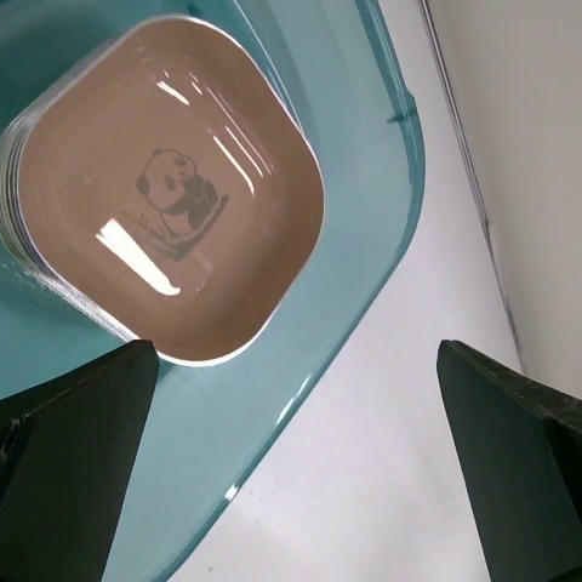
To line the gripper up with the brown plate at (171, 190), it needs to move 7.3 cm to the left.
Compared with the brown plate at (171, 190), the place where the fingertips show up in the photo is lower.
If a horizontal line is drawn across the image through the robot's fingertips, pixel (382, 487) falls below it.
